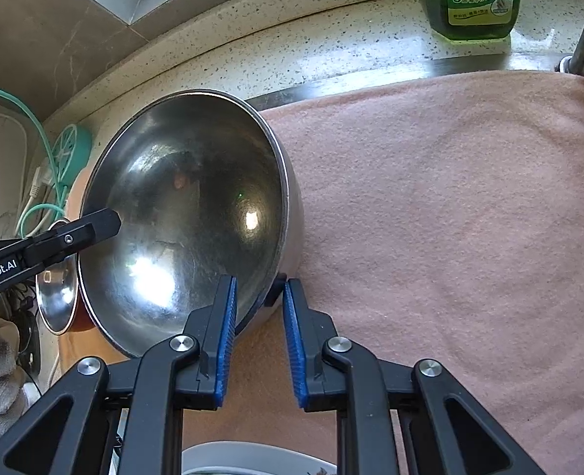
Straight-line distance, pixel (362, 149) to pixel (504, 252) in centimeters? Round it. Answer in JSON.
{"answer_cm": 11}
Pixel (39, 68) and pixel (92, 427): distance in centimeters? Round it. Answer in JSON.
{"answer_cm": 49}
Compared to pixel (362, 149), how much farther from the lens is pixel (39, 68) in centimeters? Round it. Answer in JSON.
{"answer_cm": 9}
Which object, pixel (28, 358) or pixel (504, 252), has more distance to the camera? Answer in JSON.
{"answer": "pixel (28, 358)"}
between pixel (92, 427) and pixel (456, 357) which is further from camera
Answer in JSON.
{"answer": "pixel (456, 357)"}
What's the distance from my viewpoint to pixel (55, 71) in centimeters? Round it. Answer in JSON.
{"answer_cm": 29}
